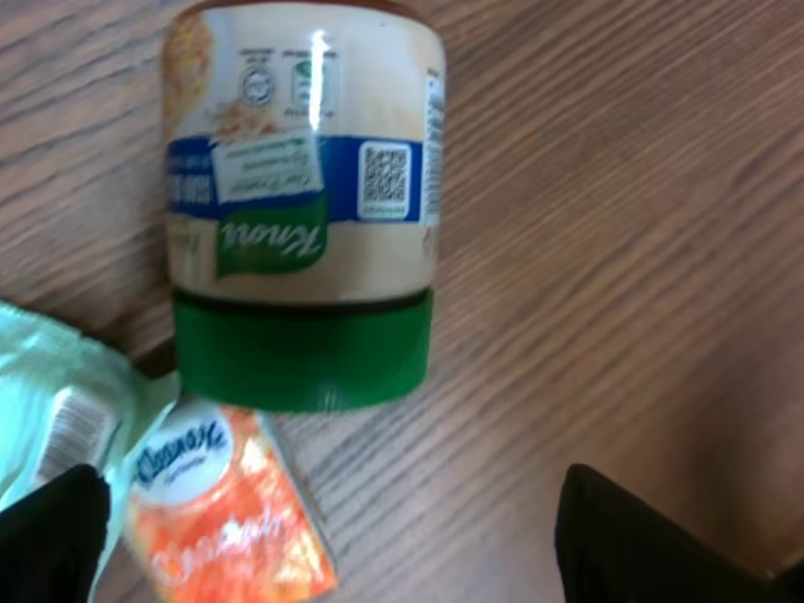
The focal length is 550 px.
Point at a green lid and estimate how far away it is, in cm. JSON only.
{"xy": [280, 360], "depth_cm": 11.2}
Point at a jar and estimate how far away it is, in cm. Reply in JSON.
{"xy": [307, 81], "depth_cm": 10.2}
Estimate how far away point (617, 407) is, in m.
0.222
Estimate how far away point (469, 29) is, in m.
0.173
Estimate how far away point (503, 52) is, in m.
0.178
